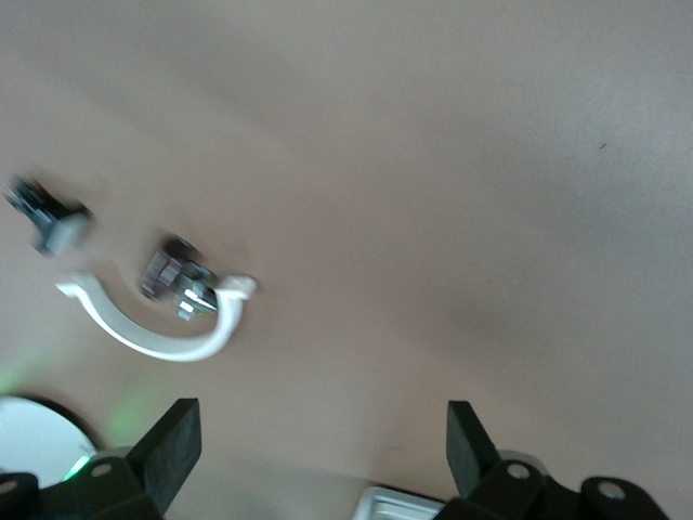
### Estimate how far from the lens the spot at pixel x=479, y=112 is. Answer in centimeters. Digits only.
29.4

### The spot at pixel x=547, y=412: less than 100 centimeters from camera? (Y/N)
Y

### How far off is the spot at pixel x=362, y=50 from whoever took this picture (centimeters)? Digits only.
28.4

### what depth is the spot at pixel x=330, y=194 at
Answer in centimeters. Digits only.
34.2

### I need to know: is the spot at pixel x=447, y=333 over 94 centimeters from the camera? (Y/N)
N

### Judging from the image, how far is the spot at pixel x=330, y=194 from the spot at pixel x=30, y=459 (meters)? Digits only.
0.506

